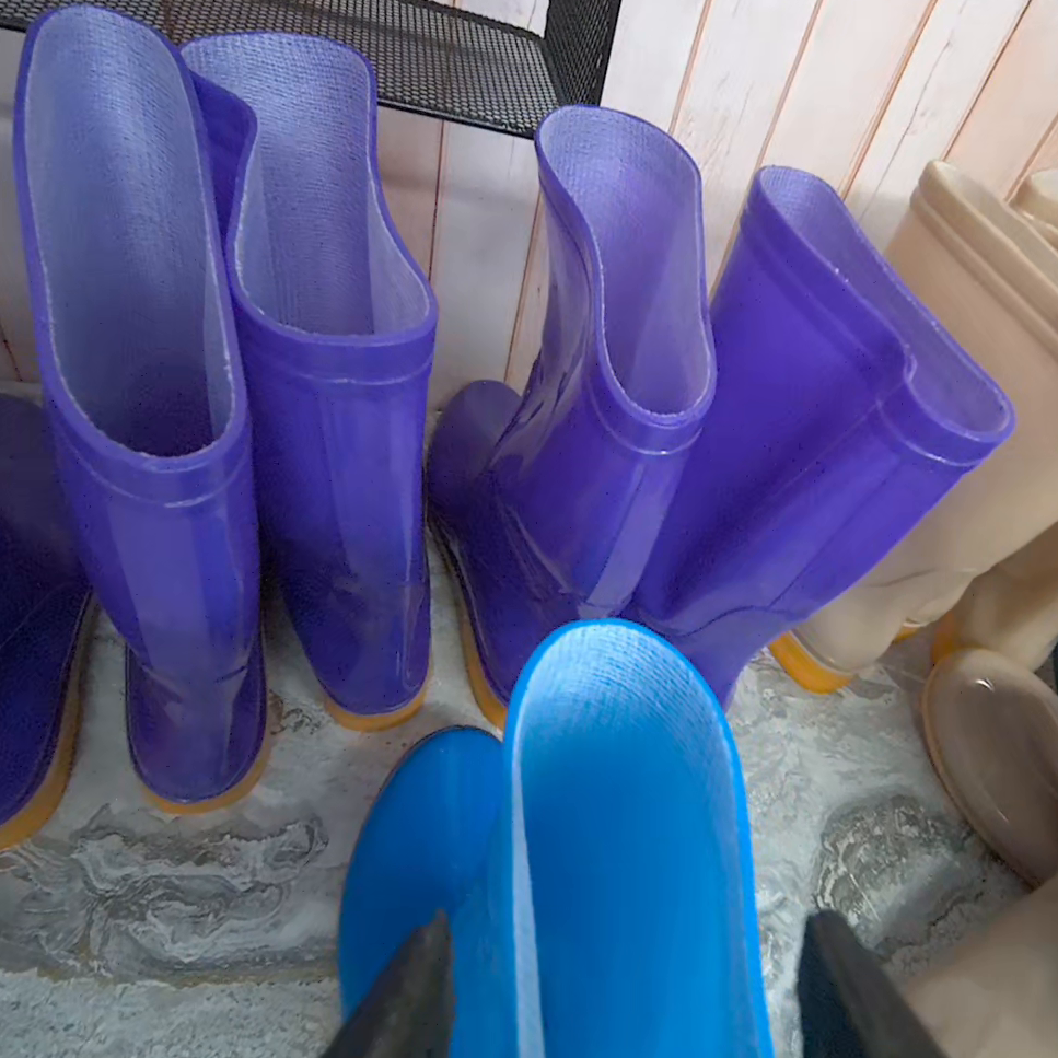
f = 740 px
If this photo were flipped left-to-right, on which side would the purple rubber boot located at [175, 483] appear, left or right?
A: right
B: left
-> A: right
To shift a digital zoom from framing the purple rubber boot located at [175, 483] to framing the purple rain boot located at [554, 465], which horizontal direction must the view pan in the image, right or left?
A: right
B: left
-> A: right
